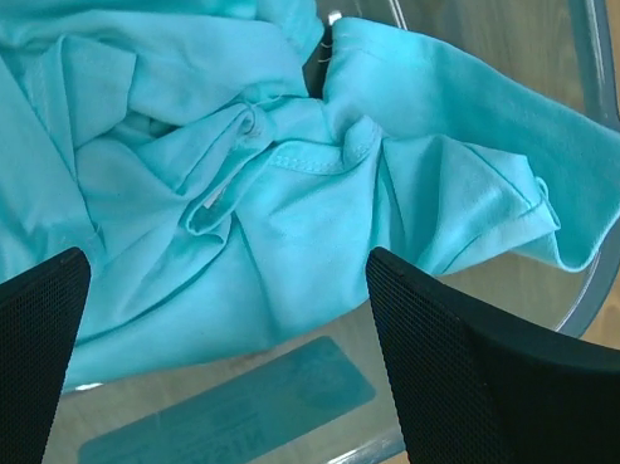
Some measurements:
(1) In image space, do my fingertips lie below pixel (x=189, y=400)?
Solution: No.
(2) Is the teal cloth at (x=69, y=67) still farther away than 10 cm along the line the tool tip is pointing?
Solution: No.
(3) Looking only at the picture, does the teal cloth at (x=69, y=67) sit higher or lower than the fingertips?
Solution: Higher.
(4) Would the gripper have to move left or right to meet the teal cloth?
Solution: Left.
